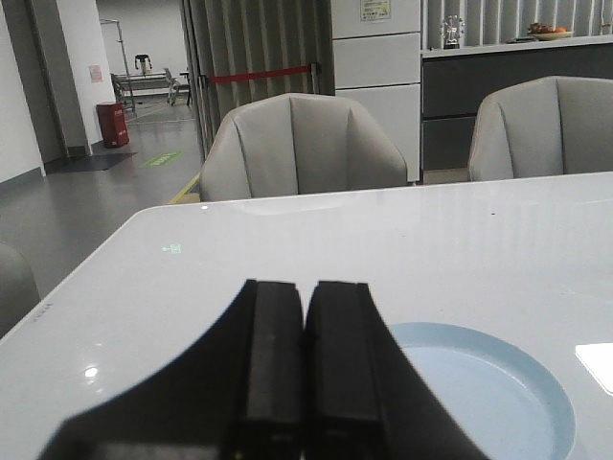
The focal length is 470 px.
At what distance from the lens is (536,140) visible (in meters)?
1.068

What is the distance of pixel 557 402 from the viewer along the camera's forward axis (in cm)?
35.3

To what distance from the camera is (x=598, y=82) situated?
106.1cm

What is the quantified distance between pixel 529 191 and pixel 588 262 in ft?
0.947

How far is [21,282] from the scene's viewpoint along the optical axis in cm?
70.6

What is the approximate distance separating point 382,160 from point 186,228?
0.518m

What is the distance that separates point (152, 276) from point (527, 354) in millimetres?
456

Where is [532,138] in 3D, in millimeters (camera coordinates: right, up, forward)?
(506, 158, 1066)

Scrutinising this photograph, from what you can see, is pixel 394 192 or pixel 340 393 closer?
pixel 340 393

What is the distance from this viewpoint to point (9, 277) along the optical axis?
0.685 m

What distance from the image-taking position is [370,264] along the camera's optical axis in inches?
23.89

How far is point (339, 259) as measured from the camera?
2.057ft

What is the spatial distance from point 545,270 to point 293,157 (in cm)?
75.1

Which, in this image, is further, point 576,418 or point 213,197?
point 213,197

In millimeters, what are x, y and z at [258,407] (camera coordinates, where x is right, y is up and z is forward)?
(-8, -31, 73)

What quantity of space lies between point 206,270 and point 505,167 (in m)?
0.728

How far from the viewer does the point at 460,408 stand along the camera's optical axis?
0.358 metres

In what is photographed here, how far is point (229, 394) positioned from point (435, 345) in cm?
39.8

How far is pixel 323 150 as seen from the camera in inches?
46.50

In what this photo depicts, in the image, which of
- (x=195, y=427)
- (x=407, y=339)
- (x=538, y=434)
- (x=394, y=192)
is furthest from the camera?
(x=394, y=192)

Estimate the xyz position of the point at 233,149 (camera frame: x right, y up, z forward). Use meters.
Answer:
(-0.178, 0.142, 1.131)

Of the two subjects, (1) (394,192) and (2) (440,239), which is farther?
(1) (394,192)

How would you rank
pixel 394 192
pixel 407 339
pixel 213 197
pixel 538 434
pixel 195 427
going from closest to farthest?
pixel 195 427, pixel 538 434, pixel 407 339, pixel 394 192, pixel 213 197
